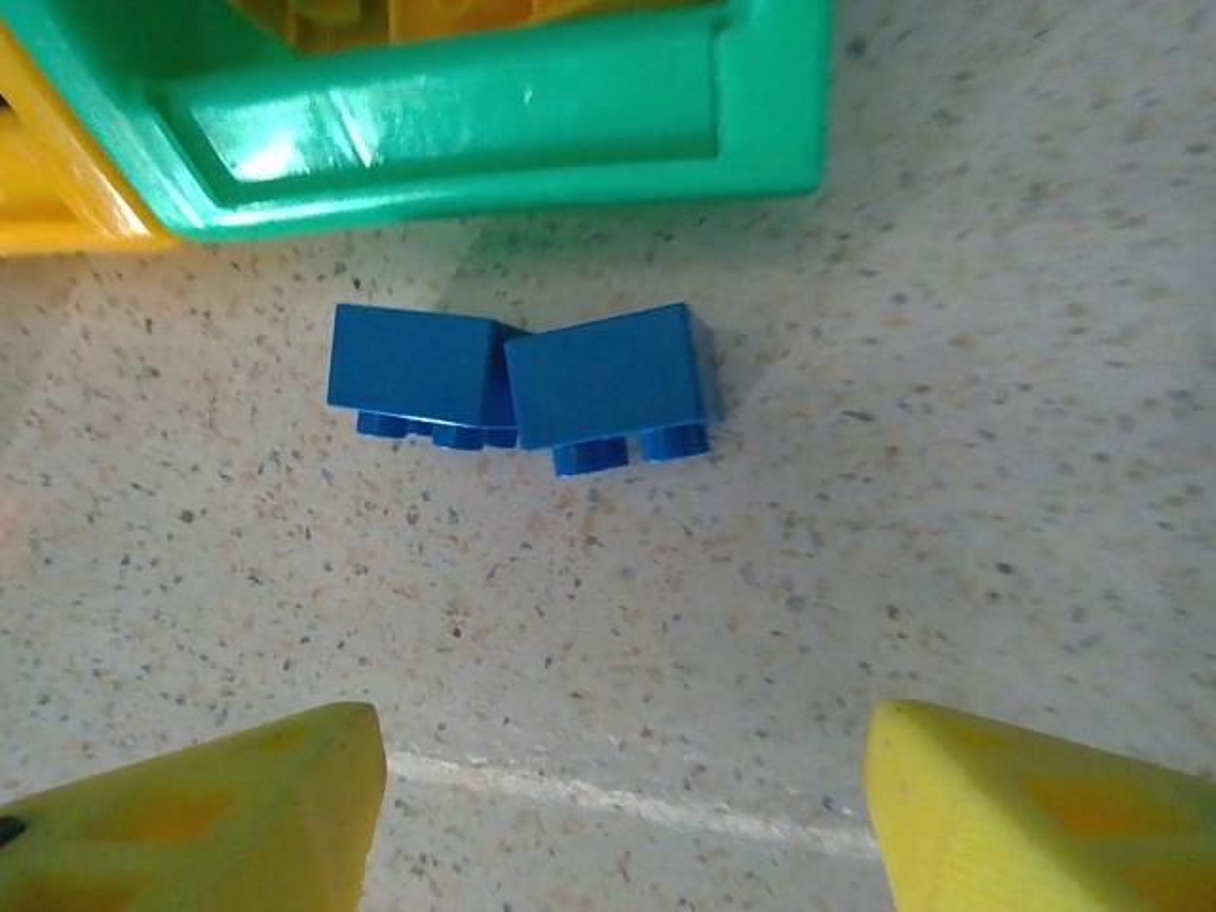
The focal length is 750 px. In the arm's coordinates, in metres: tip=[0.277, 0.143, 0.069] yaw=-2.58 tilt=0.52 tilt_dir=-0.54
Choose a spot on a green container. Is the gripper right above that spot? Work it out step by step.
Green container: at (475, 114)
Spot straight below the gripper: (695, 632)
Error right in the image ≈ -0.025 m
Error up in the image ≈ 0.088 m
Image right, in the arm's axes = (cos(yaw), sin(yaw)) = (cos(-2.58), sin(-2.58)) = (-0.846, -0.533)
Image up, in the arm's axes = (-sin(yaw), cos(yaw)) = (0.533, -0.846)
Move = error right · image right + error up · image up = -0.025 · (-0.846, -0.533) + 0.088 · (0.533, -0.846) = (0.068, -0.061) m
New position = tip + move = (0.277, 0.143) + (0.068, -0.061) = (0.345, 0.082) m
Distance to move = √(0.068² + (-0.061)²) = 0.091 m
Lined up (within 0.02 m)? 0.091 ≥ 0.02, so no
